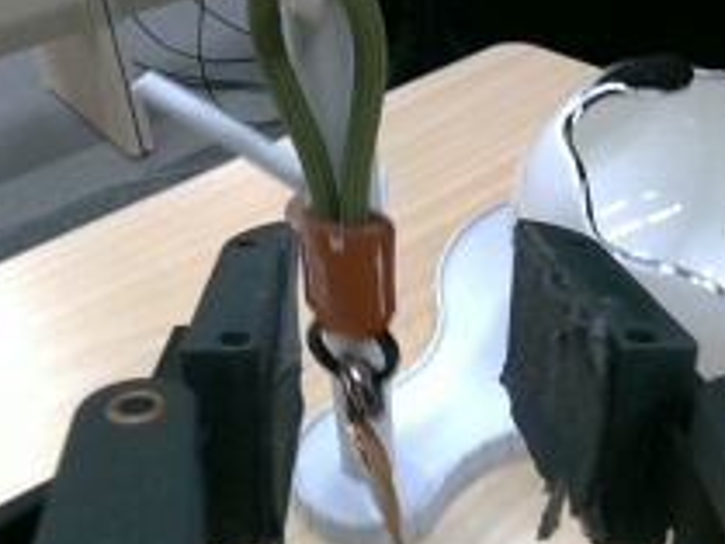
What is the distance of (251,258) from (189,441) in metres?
0.04

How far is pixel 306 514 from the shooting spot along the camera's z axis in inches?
10.90

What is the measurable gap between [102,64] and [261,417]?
1.74 meters

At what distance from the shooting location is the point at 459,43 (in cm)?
140.5

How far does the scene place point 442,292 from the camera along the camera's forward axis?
350 mm

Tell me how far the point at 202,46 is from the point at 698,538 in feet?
7.12

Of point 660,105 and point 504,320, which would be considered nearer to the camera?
point 660,105

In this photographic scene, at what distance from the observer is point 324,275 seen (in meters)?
0.18

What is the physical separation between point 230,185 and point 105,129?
153.7 centimetres

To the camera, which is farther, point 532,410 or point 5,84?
point 5,84

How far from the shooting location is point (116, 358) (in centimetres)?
34.9

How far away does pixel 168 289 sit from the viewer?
0.39 m

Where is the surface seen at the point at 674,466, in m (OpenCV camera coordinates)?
(0.030, 0.018, 0.074)

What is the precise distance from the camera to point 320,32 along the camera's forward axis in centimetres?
15.9

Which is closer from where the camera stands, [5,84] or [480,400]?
[480,400]

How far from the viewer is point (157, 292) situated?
0.38 m

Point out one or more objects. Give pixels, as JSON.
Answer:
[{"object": "small brown charm", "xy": [369, 466]}]

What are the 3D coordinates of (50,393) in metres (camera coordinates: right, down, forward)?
(-0.139, 0.054, 0.335)
